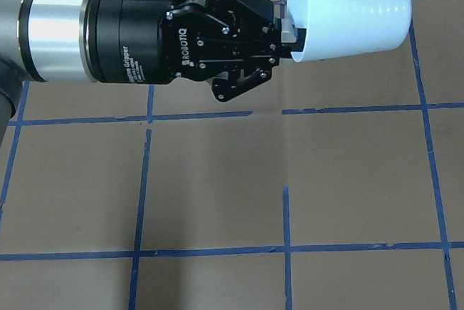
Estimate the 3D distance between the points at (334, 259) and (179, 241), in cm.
24.9
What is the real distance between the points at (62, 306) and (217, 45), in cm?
58.3
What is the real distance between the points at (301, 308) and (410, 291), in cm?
16.7
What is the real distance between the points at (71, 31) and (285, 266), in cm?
52.5
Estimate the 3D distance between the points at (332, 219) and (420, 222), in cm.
13.9
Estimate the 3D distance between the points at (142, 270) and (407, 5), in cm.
60.5
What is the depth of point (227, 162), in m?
0.856
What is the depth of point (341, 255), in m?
0.774
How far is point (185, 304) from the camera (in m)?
0.758
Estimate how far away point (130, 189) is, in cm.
83.9
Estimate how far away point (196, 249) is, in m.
0.793
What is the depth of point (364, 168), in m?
0.835
